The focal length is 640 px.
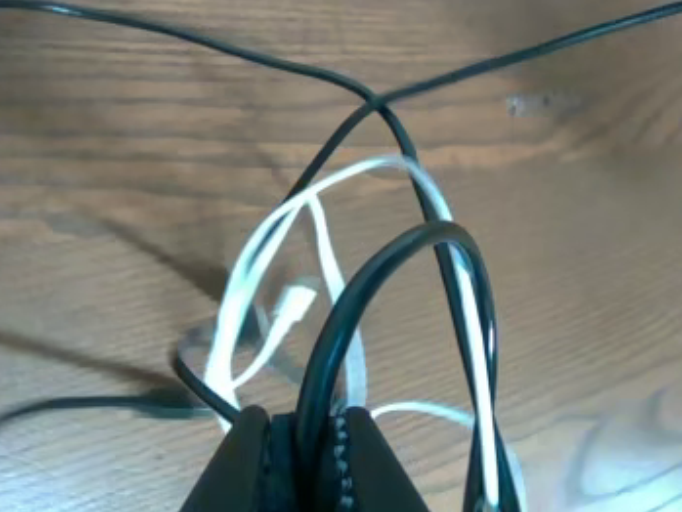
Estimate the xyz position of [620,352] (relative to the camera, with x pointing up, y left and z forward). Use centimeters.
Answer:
(-6.8, -19.8, 46.6)

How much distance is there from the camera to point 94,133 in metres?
0.28

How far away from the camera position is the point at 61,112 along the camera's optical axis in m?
0.28

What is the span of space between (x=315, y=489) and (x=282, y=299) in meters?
0.24

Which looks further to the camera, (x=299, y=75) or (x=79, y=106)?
(x=299, y=75)

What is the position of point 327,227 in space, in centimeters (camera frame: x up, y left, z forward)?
(1.6, 0.8, 34.7)

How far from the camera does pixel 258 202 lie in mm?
326

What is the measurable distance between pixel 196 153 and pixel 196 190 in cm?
1.9

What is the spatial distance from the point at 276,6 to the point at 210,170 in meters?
0.11

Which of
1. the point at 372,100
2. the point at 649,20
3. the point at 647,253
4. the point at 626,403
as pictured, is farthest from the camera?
the point at 649,20

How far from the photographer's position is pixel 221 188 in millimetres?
316

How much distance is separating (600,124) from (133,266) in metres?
0.38

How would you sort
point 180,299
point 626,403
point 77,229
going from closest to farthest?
1. point 77,229
2. point 180,299
3. point 626,403

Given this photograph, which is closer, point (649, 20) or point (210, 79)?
point (210, 79)

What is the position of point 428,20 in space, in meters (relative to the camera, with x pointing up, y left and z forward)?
(0.155, -0.057, 0.412)

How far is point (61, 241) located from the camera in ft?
0.89

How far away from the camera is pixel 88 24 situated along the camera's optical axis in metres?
0.29

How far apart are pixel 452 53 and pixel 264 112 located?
0.504ft

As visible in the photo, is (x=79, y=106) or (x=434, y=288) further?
(x=434, y=288)

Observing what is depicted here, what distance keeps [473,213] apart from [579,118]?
144mm

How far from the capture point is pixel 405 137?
0.38 meters

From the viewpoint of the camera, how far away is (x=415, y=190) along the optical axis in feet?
1.26

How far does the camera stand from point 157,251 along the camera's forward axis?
0.29 m
